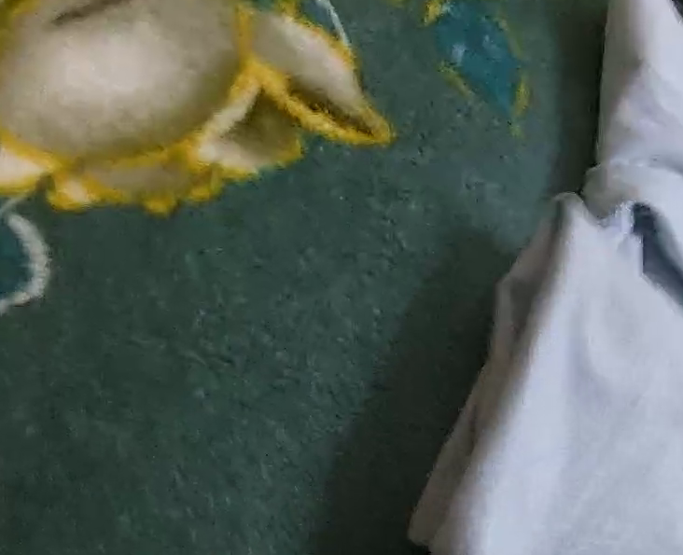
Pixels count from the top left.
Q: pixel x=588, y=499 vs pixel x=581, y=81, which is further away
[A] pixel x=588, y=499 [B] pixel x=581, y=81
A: [B]
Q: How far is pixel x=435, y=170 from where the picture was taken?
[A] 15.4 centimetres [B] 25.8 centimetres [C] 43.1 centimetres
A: [A]
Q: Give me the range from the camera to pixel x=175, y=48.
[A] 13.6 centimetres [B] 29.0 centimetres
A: [A]
